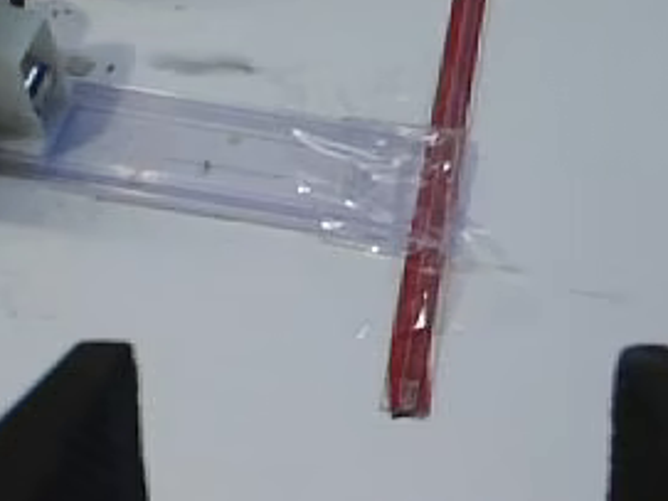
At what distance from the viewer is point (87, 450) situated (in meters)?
0.102

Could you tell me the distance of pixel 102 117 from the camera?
1.142 ft

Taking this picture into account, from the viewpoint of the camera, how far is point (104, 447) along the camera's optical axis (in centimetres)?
10.7

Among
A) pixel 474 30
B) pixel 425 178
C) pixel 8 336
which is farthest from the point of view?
pixel 474 30

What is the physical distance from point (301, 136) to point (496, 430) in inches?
3.97

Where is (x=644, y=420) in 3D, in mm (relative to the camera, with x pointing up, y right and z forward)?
(-14, 27, 105)

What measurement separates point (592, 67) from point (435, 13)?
0.052m

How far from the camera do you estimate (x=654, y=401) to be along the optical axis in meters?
0.104

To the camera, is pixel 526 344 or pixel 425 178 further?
pixel 425 178

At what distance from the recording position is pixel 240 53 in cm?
36.0

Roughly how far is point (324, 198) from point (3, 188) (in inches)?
3.46

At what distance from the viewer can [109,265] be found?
12.78 inches

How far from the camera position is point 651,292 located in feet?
1.056

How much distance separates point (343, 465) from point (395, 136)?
0.320ft

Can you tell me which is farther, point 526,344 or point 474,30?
point 474,30

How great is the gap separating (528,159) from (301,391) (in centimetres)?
9.5

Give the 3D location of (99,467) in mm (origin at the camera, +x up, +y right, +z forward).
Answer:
(-18, -20, 106)

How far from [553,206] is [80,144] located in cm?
13.5

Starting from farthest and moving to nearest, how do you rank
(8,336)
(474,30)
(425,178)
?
1. (474,30)
2. (425,178)
3. (8,336)

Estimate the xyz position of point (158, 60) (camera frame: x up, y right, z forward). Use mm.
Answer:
(57, -53, 359)

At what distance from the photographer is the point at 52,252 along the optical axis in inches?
12.85

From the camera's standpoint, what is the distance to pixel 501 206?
33.5 cm

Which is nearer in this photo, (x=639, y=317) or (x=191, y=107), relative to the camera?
(x=639, y=317)
